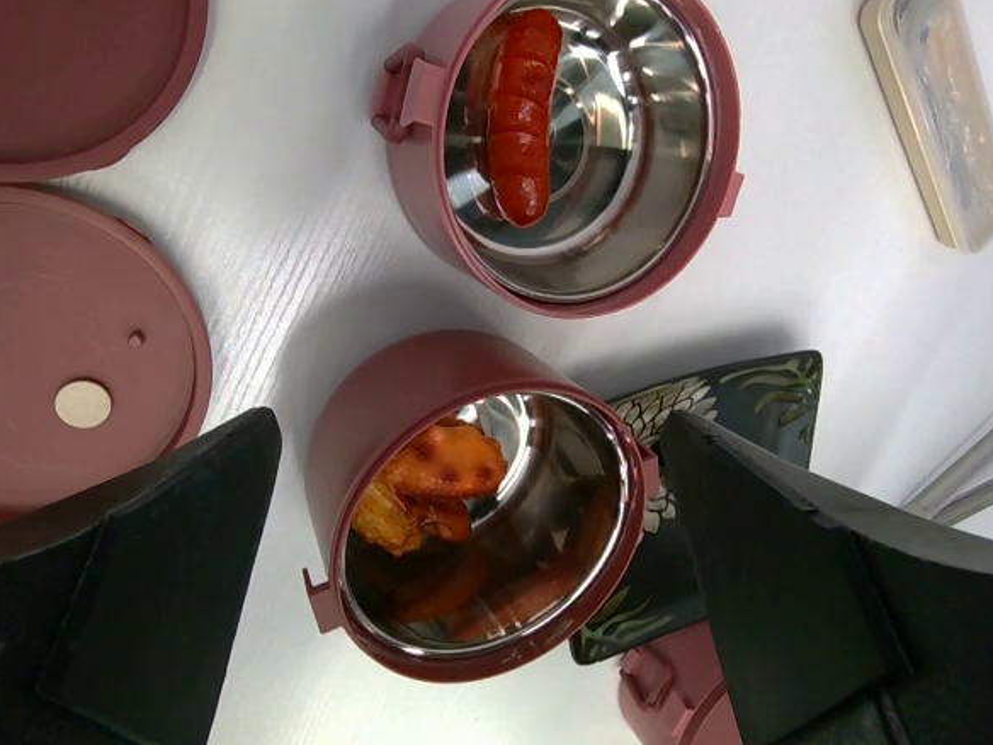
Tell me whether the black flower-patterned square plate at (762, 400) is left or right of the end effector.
right

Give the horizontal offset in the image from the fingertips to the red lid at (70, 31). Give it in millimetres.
left: 149 millimetres

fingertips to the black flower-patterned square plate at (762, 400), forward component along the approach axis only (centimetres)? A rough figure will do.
16 centimetres

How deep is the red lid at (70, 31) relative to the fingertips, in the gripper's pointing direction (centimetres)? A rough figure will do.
16 centimetres

